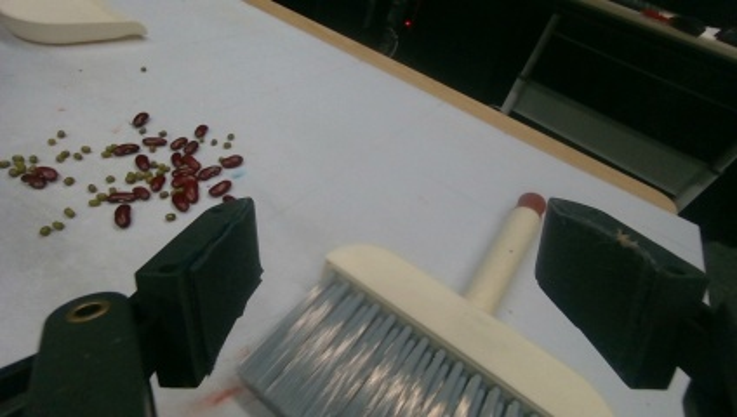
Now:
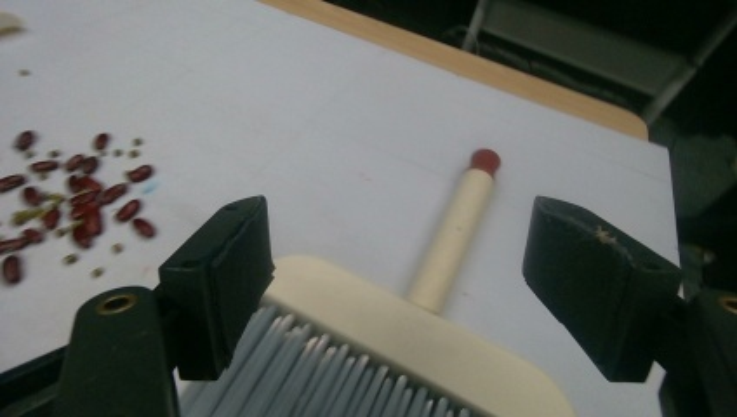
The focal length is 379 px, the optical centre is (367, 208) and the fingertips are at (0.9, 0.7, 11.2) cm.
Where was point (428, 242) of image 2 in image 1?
[478, 262]
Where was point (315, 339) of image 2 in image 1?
[381, 319]
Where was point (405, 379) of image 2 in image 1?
[461, 366]
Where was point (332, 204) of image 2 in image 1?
[394, 215]
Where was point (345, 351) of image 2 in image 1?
[407, 333]
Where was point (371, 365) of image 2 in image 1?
[430, 349]
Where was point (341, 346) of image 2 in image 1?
[404, 328]
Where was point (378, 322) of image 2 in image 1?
[439, 312]
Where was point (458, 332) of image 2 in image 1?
[508, 332]
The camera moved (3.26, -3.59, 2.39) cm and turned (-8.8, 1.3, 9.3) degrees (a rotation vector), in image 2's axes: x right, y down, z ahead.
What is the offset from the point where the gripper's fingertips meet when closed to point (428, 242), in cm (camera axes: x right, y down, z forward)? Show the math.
In image 1: (478, 262)
Lens distortion: small
Without the rotation = (478, 262) rotated by (8.8, -1.3, -9.3) degrees = (471, 186)
Parallax in y = 186 - 242 = -56 px
Pixels from centre = 186 - 208 = -22 px
Depth = (focal length × move down - pixels from centre × move ahead) / parallax = (379 × (-3.59) - (-22) × 2.39) / (-56) = (-1360.61 - (-52.58)) / (-56) = -1308.03 / (-56) = 23.4 cm
Right of the camera = (x - centre x) × depth / focal length = (428 - 367) × 23.4 / 379 = 3.8 cm
Down from the camera = (y - centre y) × depth / focal length = (242 - 208) × 23.4 / 379 = 2.1 cm
From the fingertips = (right, down, depth) - fingertips = (3.8, 2.1, 23.4) - (0.9, 0.7, 11.2) = (2.9, 1.4, 12.2) cm
Would the fingertips close on that exact spot? no
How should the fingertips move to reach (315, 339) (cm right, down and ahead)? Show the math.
In image 1: (381, 319)
Lens distortion: small
Without the rotation = (381, 319) rotated by (8.8, -1.3, -9.3) degrees = (385, 255)
Parallax in y = 255 - 339 = -84 px
Pixels from centre = 255 - 208 = 47 px
Depth = (focal length × move down - pixels from centre × move ahead) / parallax = (379 × (-3.59) - 47 × 2.39) / (-84) = (-1360.61 - 112.33) / (-84) = -1472.94 / (-84) = 17.5 cm
Right of the camera = (x - centre x) × depth / focal length = (315 - 367) × 17.5 / 379 = -2.4 cm
Down from the camera = (y - centre y) × depth / focal length = (339 - 208) × 17.5 / 379 = 6.0 cm
From the fingertips = (right, down, depth) - fingertips = (-2.4, 6.0, 17.5) - (0.9, 0.7, 11.2) = (-3.3, 5.3, 6.3) cm
Would the fingertips close on that exact spot? no
